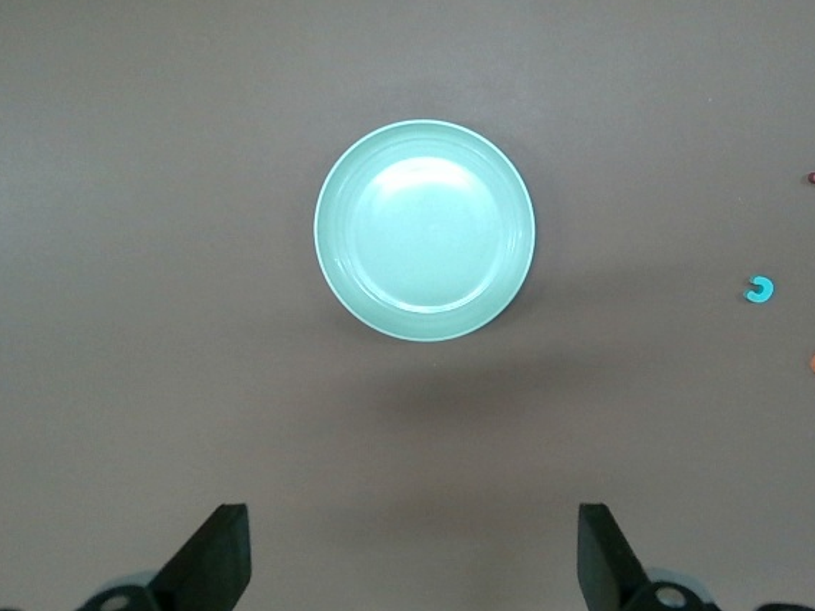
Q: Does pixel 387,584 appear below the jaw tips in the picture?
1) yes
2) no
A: 1) yes
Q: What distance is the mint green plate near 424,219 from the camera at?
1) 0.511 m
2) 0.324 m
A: 1) 0.511 m
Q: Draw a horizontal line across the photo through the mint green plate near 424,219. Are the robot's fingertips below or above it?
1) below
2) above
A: 1) below
